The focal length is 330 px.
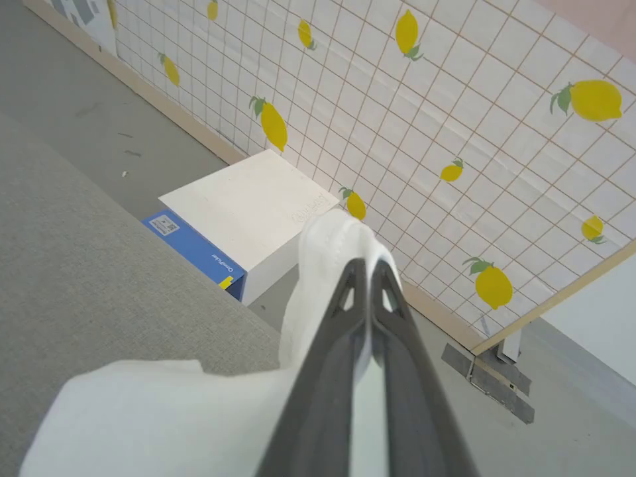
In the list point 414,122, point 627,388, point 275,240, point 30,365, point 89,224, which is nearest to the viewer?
point 30,365

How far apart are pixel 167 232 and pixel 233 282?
0.463ft

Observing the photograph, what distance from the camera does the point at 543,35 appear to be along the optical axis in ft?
1.275

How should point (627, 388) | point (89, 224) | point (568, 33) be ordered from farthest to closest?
point (627, 388) → point (568, 33) → point (89, 224)

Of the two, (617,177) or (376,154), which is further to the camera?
(376,154)

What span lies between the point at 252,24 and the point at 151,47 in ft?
1.213

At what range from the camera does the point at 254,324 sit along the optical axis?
305 millimetres

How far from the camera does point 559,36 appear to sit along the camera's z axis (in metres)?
0.379

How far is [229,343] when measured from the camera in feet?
0.882

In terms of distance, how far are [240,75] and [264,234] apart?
1.241 ft

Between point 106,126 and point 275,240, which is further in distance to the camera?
point 106,126

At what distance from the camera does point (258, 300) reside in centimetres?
70.1

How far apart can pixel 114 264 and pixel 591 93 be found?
0.582 metres

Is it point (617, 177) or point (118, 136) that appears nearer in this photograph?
point (617, 177)

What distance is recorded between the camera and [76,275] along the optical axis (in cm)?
26.8

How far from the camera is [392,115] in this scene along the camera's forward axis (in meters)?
0.571

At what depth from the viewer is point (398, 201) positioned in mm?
654

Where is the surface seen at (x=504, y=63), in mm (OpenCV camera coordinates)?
(266, -251, 431)

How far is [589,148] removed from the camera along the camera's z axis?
0.416 meters

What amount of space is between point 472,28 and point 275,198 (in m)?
0.458

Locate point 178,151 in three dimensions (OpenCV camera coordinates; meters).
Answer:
(-0.370, -0.233, 0.912)

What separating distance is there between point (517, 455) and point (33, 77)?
154.7 centimetres

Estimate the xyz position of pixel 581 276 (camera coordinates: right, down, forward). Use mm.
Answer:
(453, 66, 506)
